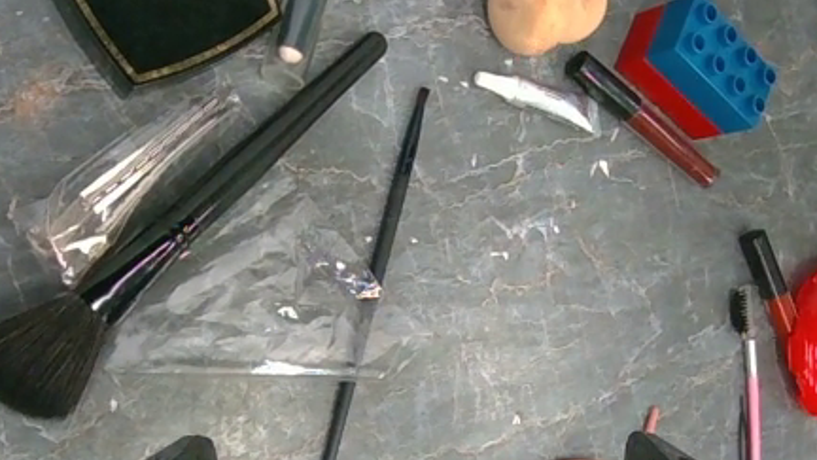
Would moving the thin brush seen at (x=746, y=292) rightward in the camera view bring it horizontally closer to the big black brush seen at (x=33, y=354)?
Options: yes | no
no
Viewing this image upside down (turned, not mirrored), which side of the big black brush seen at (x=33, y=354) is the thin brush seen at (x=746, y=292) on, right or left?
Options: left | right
left
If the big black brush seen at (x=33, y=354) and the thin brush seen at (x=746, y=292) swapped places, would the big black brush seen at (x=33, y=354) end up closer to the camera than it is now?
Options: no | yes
no
